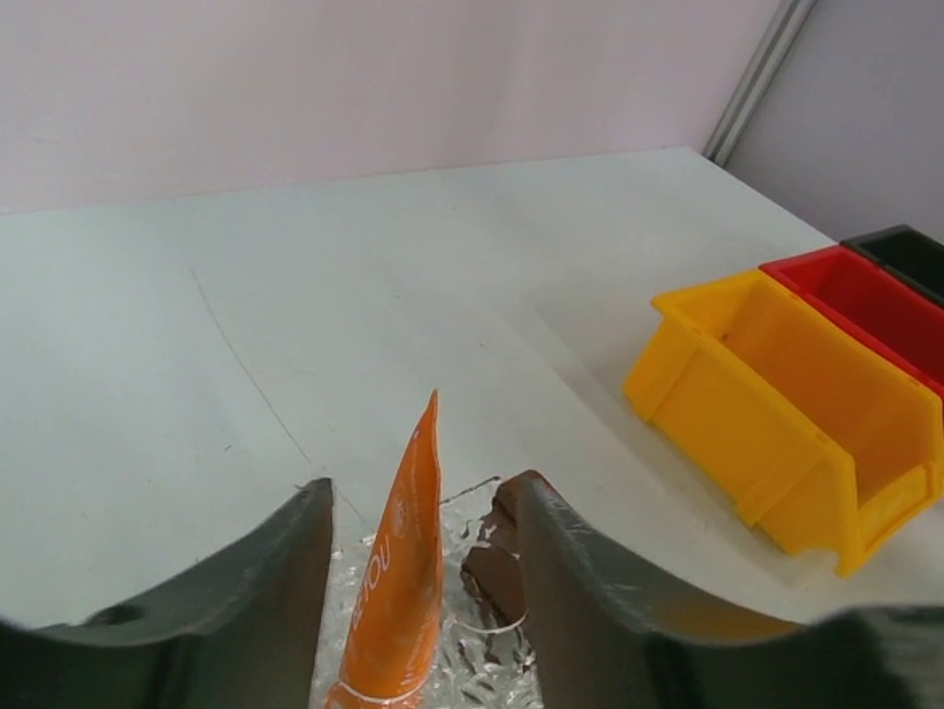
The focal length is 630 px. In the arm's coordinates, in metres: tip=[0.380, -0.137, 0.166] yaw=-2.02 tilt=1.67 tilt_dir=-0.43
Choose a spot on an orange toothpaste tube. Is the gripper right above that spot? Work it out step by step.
Orange toothpaste tube: at (371, 701)
Where the gripper would land: (420, 484)
Gap right in the picture ≈ -0.001 m
Gap up in the picture ≈ -0.021 m
Picture right, in the arm's axes = (cos(yaw), sin(yaw)) = (cos(-2.02), sin(-2.02)) = (-0.434, -0.901)
Picture up, in the arm's axes = (-sin(yaw), cos(yaw)) = (0.901, -0.434)
Move = gap right * picture right + gap up * picture up = -0.001 * (-0.434, -0.901) + (-0.021) * (0.901, -0.434) = (-0.018, 0.010) m
Target = tip + move = (0.380, -0.137) + (-0.018, 0.010) = (0.362, -0.127) m
Distance to move = sqrt((-0.018)^2 + 0.010^2) = 0.021 m
Lined up (within 0.02 m)? 0.021 >= 0.02, so no
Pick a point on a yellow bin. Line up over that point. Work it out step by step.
Yellow bin: at (820, 436)
Where the gripper would land: (420, 484)
Gap right in the picture ≈ 0.223 m
Gap up in the picture ≈ 0.118 m
Picture right, in the arm's axes = (cos(yaw), sin(yaw)) = (cos(-2.02), sin(-2.02)) = (-0.434, -0.901)
Picture up, in the arm's axes = (-sin(yaw), cos(yaw)) = (0.901, -0.434)
Move = gap right * picture right + gap up * picture up = 0.223 * (-0.434, -0.901) + 0.118 * (0.901, -0.434) = (0.010, -0.252) m
Target = tip + move = (0.380, -0.137) + (0.010, -0.252) = (0.390, -0.389) m
Distance to move = sqrt(0.010^2 + (-0.252)^2) = 0.252 m
Lined up before moving (within 0.02 m)? 0.252 >= 0.02, so no
